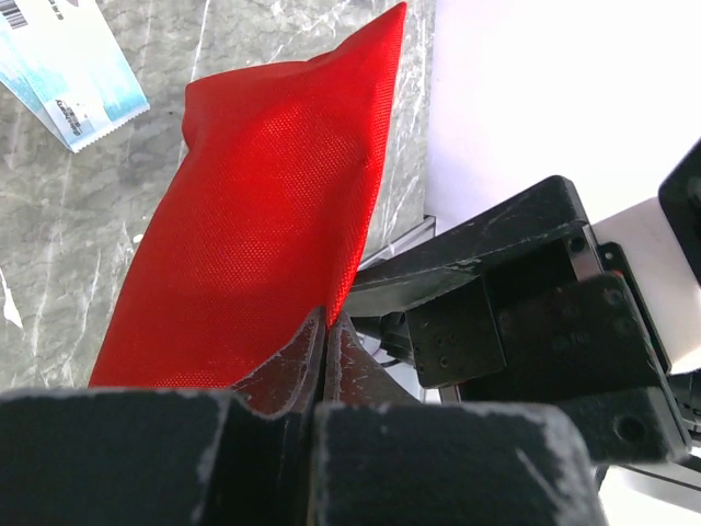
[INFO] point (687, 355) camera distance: 14.7 centimeters
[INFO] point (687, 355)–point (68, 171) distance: 32.2 centimeters
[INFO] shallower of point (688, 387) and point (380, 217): Point (688, 387)
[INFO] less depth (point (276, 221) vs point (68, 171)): Point (276, 221)
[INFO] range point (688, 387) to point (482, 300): 9.8 centimeters
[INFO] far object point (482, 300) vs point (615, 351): Point (482, 300)
